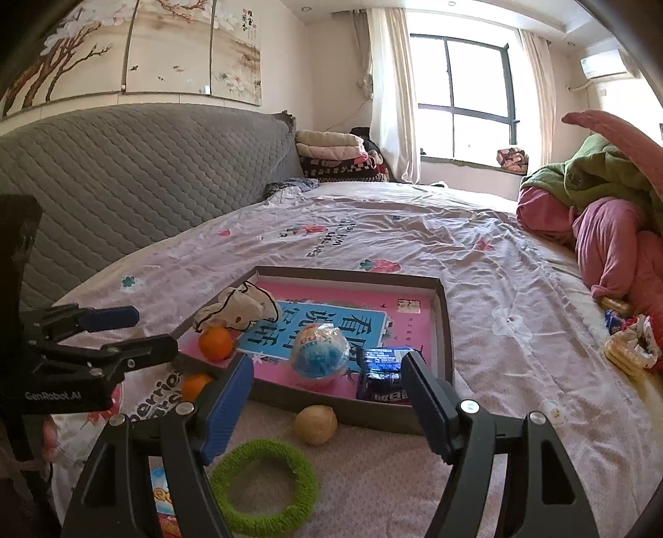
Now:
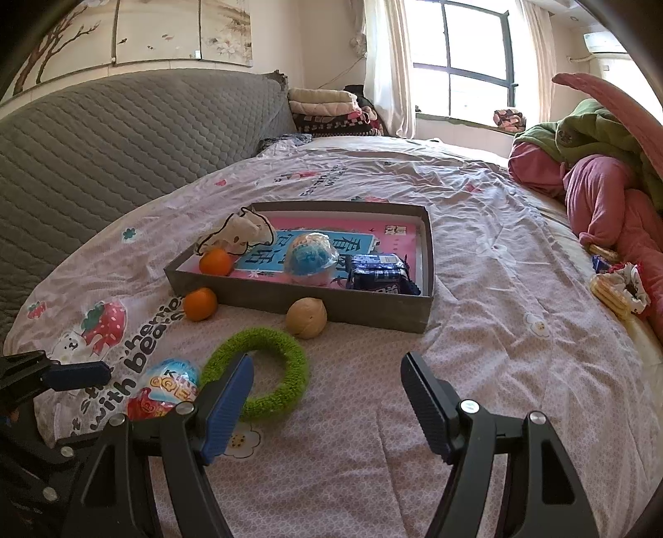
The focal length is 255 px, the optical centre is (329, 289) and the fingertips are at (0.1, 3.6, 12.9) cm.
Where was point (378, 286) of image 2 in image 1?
[392, 390]
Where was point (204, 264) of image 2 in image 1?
[204, 344]
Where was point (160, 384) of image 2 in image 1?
[164, 497]
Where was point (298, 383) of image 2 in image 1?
[308, 504]
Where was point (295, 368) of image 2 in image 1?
[305, 488]
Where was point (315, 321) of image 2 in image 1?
[325, 432]
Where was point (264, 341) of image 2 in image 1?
[272, 456]
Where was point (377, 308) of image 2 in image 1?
[392, 416]
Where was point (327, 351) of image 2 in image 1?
[338, 462]
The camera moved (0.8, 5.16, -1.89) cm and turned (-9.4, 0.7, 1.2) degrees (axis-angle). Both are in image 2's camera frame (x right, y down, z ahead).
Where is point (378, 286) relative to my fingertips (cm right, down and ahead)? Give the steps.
In image 1: (392, 390)
Lens distortion: too large to triangulate
Estimated depth ≈ 22.1 cm
Right of the camera = (x - centre x) · depth / focal length = (378 - 329) · 22.1 / 255 = 4.2 cm
Down from the camera = (y - centre y) · depth / focal length = (286 - 289) · 22.1 / 255 = -0.3 cm
From the fingertips = (right, down, depth) - fingertips = (4.2, -0.3, 22.1) - (0.1, 3.6, 12.9) = (4.1, -3.9, 9.2) cm
Is that point where the fingertips would close? no
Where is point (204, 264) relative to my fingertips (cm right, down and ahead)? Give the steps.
In image 1: (204, 344)
Lens distortion: too large to triangulate
Estimated depth ≈ 27.5 cm
Right of the camera ≈ -14.7 cm
Down from the camera ≈ -3.0 cm
From the fingertips = (right, down, depth) - fingertips = (-14.7, -3.0, 27.5) - (0.1, 3.6, 12.9) = (-14.8, -6.6, 14.6) cm
Is that point where the fingertips would close? no
